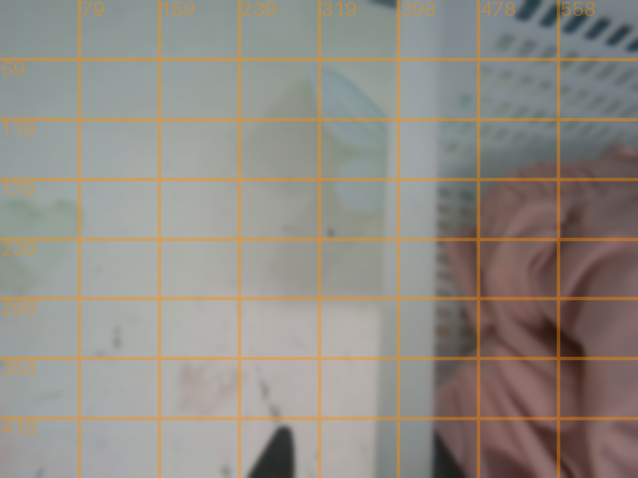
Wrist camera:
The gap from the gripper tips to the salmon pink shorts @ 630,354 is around 11 centimetres.
